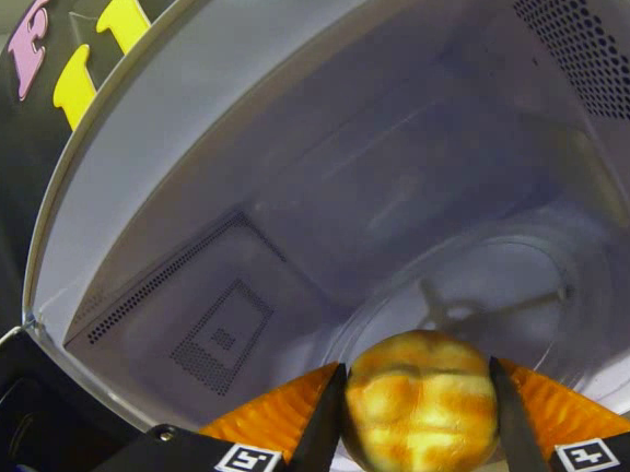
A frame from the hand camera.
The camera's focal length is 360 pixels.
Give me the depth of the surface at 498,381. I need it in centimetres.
Its depth is about 10.3 centimetres.

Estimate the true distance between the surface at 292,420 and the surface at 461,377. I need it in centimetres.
I get 5.8 centimetres.

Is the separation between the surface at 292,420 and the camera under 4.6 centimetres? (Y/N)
N.

